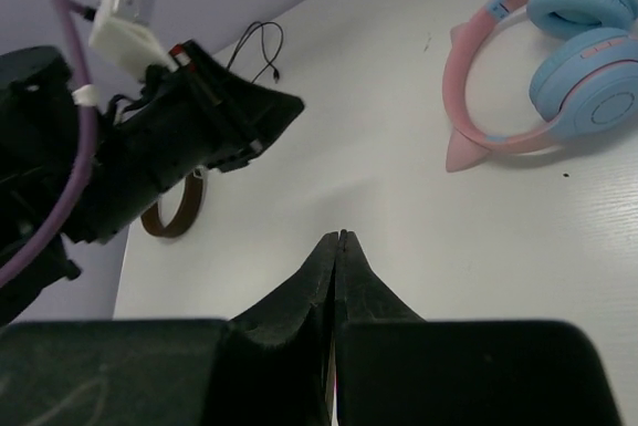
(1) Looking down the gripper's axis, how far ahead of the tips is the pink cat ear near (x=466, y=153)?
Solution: 0.225 m
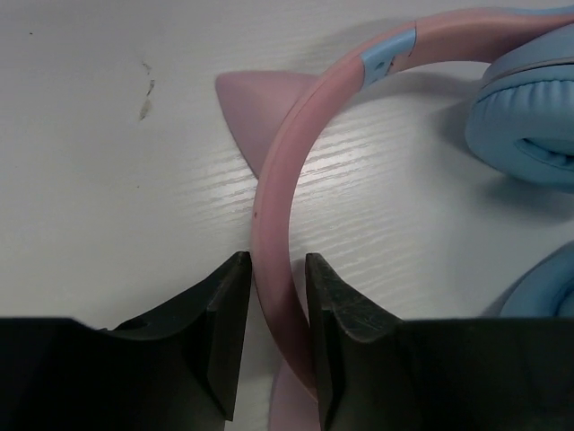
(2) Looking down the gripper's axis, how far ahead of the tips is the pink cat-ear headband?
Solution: 0.044 m
